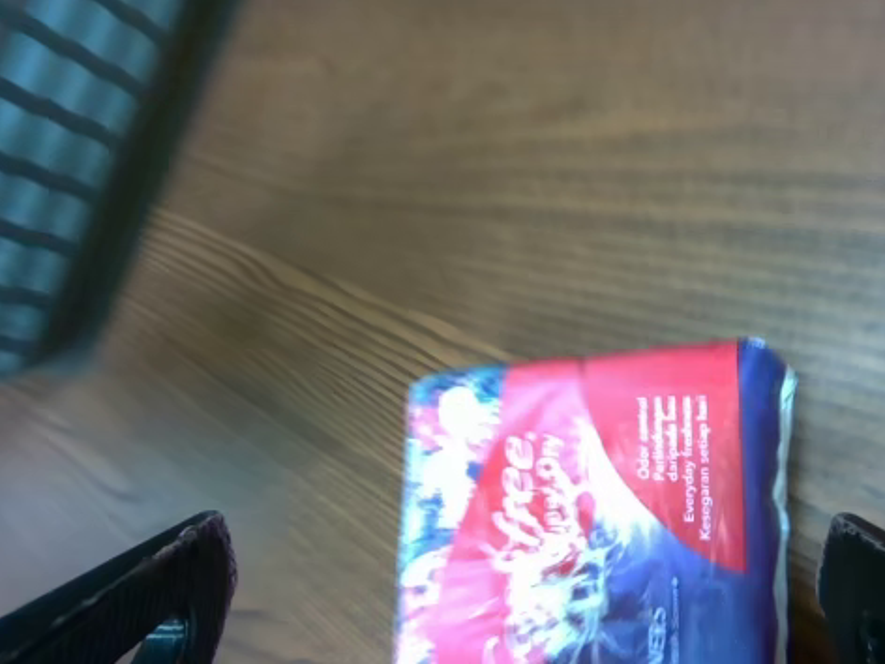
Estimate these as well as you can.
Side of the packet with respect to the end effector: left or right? Right.
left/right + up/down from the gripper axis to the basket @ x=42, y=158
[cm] Left: 27.8 centimetres / up: 1.4 centimetres.
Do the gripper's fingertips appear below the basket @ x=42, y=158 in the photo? Yes.
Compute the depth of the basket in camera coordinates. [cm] 34.5 centimetres.
